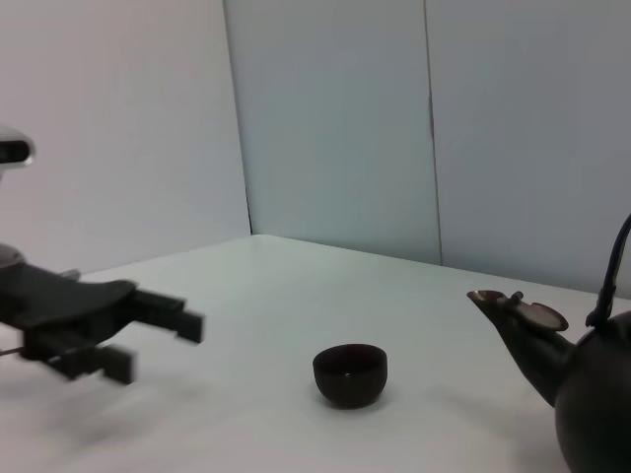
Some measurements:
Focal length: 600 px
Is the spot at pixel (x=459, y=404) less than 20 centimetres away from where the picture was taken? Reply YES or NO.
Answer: NO.
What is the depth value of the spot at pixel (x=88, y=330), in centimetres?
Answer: Somewhere near 38.0 centimetres.
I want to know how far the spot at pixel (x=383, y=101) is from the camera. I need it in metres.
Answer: That's 0.761 metres.
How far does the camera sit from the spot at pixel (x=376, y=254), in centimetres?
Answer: The depth is 82.6 centimetres.
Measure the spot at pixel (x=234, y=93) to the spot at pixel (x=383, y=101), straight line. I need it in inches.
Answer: Around 12.5 inches, point to point.
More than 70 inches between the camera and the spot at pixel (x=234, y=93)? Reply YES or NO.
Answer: NO.
